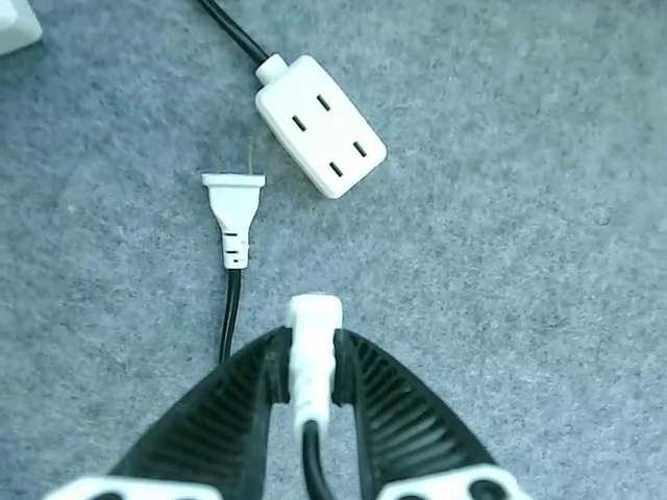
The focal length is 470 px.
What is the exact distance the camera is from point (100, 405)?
201mm

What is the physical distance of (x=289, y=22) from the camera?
7.40 inches

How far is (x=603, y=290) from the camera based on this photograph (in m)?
0.24

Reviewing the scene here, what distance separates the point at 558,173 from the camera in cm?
22.6

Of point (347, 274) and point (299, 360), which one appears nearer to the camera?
point (299, 360)

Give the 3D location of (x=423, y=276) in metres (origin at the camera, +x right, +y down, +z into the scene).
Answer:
(0.036, 0.012, 0.222)

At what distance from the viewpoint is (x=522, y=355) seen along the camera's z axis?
0.788ft

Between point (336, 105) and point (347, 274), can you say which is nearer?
point (336, 105)

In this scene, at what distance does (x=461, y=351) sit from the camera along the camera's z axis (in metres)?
0.23

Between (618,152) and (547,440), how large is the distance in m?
0.15

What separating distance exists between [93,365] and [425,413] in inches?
6.29

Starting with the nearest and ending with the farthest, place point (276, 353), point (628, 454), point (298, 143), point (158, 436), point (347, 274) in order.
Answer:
point (158, 436), point (276, 353), point (298, 143), point (347, 274), point (628, 454)

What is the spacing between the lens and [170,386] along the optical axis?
0.674 ft

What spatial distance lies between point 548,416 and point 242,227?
0.19 m

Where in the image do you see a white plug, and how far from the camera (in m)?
[313, 319], 0.125 m

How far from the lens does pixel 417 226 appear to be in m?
0.22

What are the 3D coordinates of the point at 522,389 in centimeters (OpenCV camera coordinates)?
(9.0, 7.2, 24.3)

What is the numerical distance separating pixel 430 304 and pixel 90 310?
149 mm

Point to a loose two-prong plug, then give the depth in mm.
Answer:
[233, 209], 188 mm
